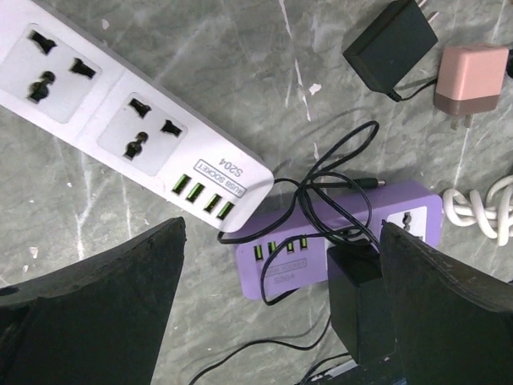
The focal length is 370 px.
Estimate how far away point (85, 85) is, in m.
0.18
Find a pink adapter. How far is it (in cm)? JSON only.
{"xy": [469, 80], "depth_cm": 24.7}
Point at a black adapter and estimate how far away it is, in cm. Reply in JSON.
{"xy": [390, 47], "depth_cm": 22.5}
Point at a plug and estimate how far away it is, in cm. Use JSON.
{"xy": [357, 300], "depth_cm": 22.2}
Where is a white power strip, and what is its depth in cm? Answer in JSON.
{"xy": [107, 106], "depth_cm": 18.3}
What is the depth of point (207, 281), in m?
0.27
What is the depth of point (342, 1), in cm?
23.2
